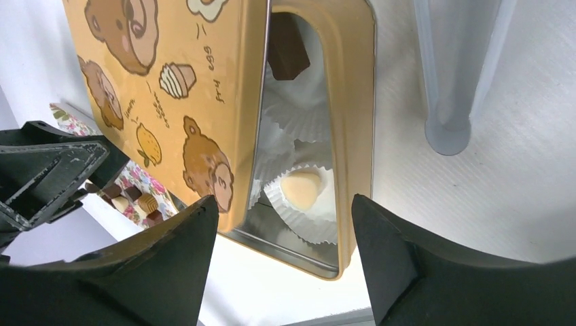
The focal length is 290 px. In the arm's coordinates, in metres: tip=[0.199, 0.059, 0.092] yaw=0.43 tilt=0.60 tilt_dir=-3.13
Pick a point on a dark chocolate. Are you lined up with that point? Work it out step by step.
Dark chocolate: at (288, 55)
Spot straight below the gripper: (330, 143)
Error right in the picture ≈ -0.031 m
Error up in the picture ≈ 0.050 m
Picture right, in the arm's axes = (cos(yaw), sin(yaw)) = (cos(0.43), sin(0.43)) = (0.909, 0.417)
Picture up, in the arm's axes = (-sin(yaw), cos(yaw)) = (-0.417, 0.909)
Move = error right × picture right + error up × picture up = -0.031 × (0.909, 0.417) + 0.050 × (-0.417, 0.909) = (-0.049, 0.033) m
Target = tip + move = (0.199, 0.059) + (-0.049, 0.033) = (0.150, 0.092) m
Distance to move = √((-0.049)² + 0.033²) = 0.059 m
Lined up (within 0.02 m)? 0.059 ≥ 0.02, so no
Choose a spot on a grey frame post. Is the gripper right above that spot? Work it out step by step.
Grey frame post: at (445, 81)
Spot straight below the gripper: (330, 143)
Error right in the picture ≈ 0.052 m
Error up in the picture ≈ 0.046 m
Picture right, in the arm's axes = (cos(yaw), sin(yaw)) = (cos(0.43), sin(0.43)) = (0.909, 0.417)
Picture up, in the arm's axes = (-sin(yaw), cos(yaw)) = (-0.417, 0.909)
Move = error right × picture right + error up × picture up = 0.052 × (0.909, 0.417) + 0.046 × (-0.417, 0.909) = (0.028, 0.063) m
Target = tip + move = (0.199, 0.059) + (0.028, 0.063) = (0.227, 0.122) m
Distance to move = √(0.028² + 0.063²) = 0.069 m
Lined up (within 0.02 m)? 0.069 ≥ 0.02, so no
